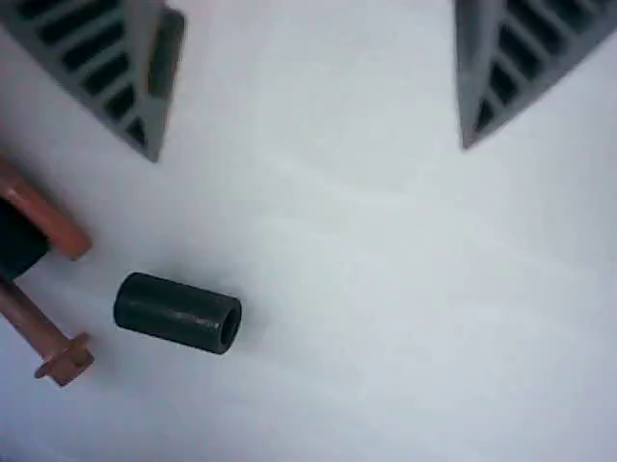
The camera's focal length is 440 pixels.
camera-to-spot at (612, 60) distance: 0.174 metres
